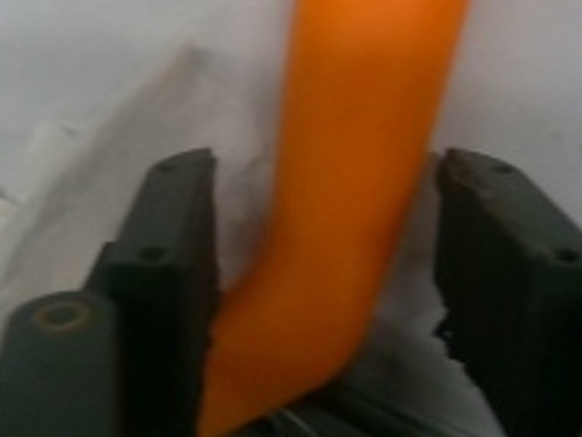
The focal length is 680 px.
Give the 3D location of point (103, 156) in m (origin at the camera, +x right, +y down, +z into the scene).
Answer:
(-0.031, -0.010, 0.110)

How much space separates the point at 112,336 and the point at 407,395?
6.7 centimetres

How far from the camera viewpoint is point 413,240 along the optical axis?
4.38 inches

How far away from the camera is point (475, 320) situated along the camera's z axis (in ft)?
0.268

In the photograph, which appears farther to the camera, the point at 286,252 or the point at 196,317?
the point at 286,252

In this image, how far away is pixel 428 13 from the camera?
0.090m

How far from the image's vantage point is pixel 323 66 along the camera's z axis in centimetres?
9.2

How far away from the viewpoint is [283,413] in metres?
0.115

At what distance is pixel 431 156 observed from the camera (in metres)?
0.107

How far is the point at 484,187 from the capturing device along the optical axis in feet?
0.268

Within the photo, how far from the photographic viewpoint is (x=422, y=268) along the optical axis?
11.2 centimetres

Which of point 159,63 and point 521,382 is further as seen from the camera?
point 159,63

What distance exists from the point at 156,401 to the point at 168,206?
0.022 m

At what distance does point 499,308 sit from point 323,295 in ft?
0.096

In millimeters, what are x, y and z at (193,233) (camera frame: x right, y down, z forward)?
(-11, 2, 75)

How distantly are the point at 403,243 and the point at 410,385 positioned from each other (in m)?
0.024

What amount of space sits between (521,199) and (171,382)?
0.044 m

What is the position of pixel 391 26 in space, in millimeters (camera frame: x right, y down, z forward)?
(13, -26, 89)

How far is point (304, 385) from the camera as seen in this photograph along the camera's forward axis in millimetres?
102

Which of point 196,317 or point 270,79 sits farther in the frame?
point 270,79
